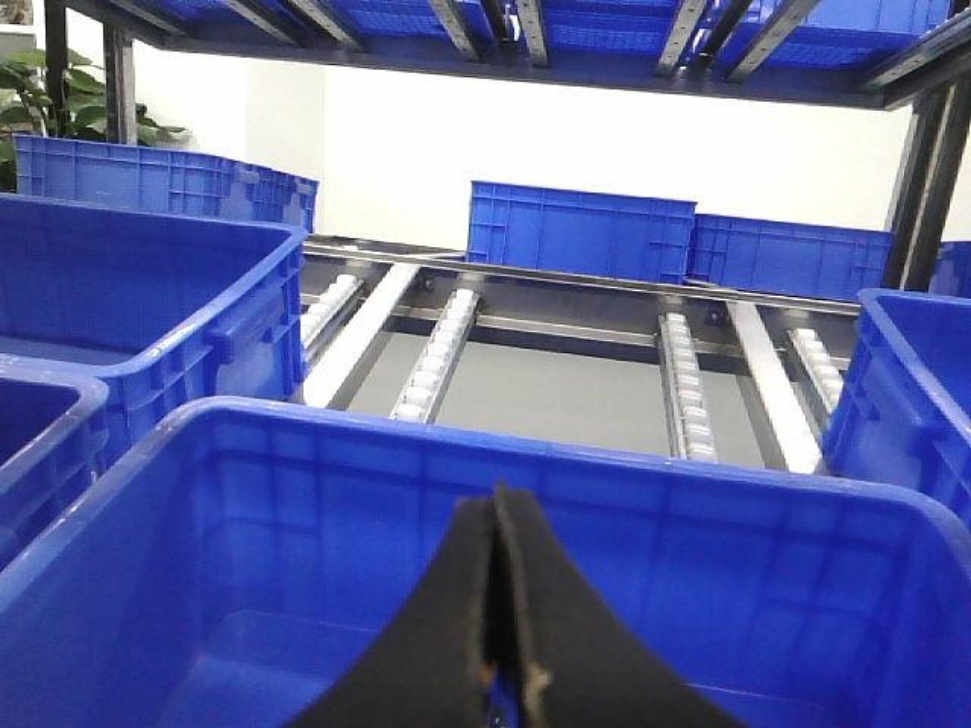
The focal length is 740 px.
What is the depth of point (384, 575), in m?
0.464
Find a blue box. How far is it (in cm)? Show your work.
Pixel: (592, 234)
Endpoints: (471, 222), (687, 243)
Size in pixels = sqrt((687 - 471)**2 + (243 - 222)**2) = 217 px
True size ~ 36.9 cm
Depth = focal length * true size / size in pixels = 740 * 36.9 / 217 = 125.8 cm
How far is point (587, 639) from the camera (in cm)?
7.5
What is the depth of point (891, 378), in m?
0.546
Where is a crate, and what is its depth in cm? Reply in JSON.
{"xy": [167, 307], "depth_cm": 76.0}
